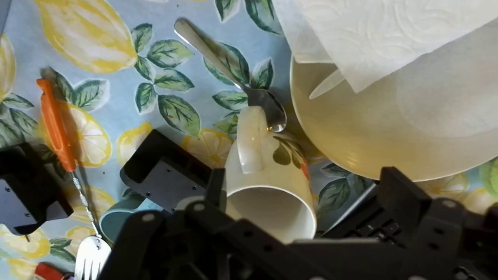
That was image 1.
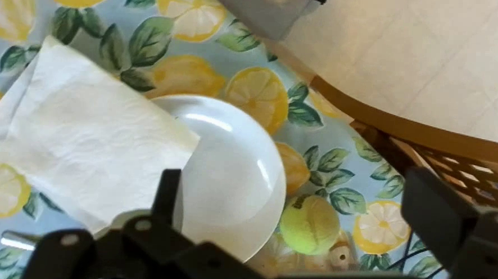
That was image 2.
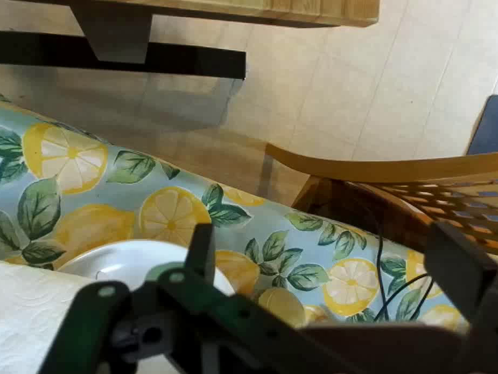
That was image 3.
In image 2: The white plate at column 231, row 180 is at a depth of 45.9 cm.
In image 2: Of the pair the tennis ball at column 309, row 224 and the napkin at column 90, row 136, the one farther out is the tennis ball.
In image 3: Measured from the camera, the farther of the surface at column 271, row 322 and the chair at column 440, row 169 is the chair at column 440, row 169.
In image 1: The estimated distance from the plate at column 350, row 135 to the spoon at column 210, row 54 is 14.9 cm.
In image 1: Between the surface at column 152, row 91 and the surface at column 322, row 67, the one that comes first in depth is the surface at column 322, row 67.
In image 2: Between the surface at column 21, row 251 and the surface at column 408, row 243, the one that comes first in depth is the surface at column 21, row 251.
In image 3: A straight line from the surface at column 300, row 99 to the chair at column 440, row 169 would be 70.0 cm long.
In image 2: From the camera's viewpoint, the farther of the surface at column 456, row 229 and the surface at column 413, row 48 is the surface at column 413, row 48.
